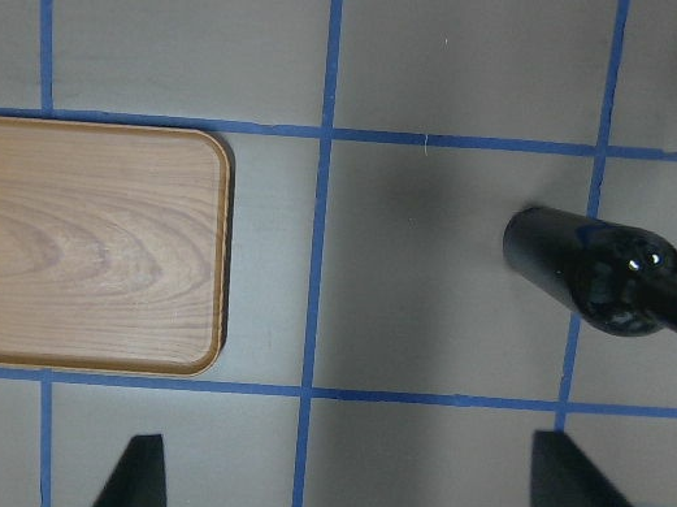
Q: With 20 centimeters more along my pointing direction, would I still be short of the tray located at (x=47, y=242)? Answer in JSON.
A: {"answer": true}
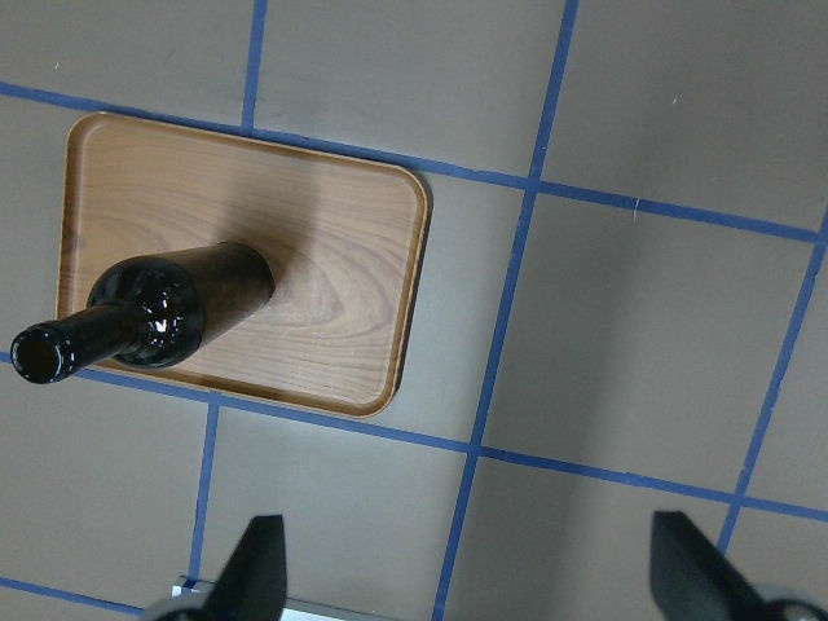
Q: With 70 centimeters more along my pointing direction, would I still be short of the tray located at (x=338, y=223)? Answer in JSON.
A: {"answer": false}
